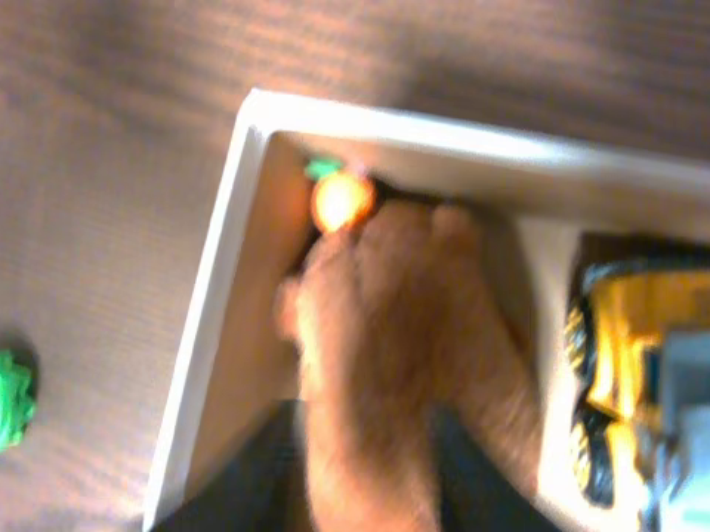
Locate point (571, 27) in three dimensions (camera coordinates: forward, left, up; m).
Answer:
(0.195, -0.089, 0.098)

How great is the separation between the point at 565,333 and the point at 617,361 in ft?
0.168

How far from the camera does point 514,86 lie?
0.653 feet

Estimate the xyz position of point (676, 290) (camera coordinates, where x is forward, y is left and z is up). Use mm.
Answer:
(135, -92, -7)

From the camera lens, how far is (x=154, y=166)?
0.233 meters

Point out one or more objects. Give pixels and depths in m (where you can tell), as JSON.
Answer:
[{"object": "yellow toy truck", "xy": [630, 368], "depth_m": 0.134}, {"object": "brown furry toy", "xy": [394, 325]}]

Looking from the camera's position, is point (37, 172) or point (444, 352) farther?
point (37, 172)

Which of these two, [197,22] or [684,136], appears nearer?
[684,136]

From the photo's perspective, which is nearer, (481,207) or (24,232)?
(481,207)

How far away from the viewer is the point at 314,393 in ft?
0.473

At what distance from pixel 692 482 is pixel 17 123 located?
319mm

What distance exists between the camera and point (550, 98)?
196 millimetres

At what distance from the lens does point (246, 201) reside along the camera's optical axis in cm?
11.2

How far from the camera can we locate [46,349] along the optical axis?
24.3cm

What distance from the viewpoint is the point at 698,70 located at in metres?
0.185

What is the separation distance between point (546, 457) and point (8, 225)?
0.925ft

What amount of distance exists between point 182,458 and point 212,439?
0.036 feet

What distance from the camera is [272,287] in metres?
0.144
